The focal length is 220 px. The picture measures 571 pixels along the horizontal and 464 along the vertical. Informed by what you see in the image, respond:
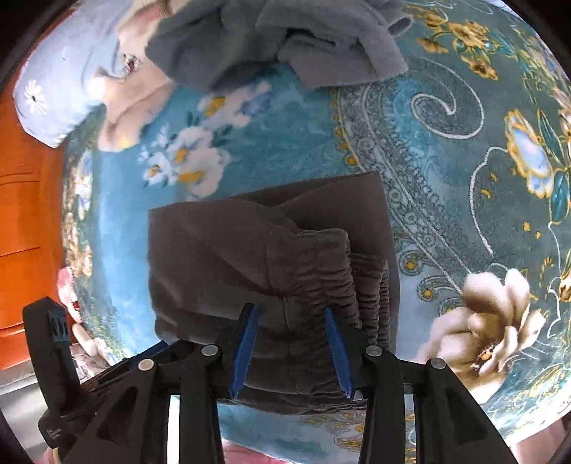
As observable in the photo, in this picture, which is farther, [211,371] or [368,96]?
[368,96]

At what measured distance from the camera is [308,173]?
175 mm

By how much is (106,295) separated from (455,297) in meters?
0.565

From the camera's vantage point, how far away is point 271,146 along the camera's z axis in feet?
0.603

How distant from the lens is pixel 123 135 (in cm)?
24.0

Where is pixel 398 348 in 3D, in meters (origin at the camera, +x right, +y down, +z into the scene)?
(0.099, 0.091, 0.164)

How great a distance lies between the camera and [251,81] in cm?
17.8

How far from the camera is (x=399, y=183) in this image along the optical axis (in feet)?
0.490

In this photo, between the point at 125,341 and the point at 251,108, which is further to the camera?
the point at 125,341

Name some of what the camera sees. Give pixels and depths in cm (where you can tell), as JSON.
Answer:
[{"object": "gathered elastic waistband", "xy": [332, 271], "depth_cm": 10.8}, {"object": "crumpled grey garment", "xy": [271, 39]}]

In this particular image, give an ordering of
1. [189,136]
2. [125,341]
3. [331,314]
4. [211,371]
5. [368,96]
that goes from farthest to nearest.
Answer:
1. [125,341]
2. [189,136]
3. [368,96]
4. [331,314]
5. [211,371]

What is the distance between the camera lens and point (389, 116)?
142mm

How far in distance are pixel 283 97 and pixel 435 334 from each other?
0.844 feet

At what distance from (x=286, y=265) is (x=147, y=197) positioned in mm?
256

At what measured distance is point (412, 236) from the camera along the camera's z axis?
151mm

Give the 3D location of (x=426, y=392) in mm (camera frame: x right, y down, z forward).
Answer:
(48, 50, 52)

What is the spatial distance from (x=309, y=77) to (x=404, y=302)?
20.3cm

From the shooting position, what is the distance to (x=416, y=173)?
143mm
